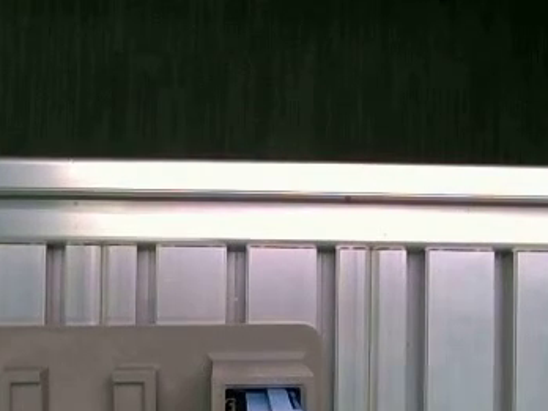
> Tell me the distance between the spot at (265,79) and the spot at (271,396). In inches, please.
37
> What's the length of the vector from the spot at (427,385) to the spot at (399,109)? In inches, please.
36
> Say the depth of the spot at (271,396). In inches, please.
9
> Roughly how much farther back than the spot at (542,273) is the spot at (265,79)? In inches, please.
33
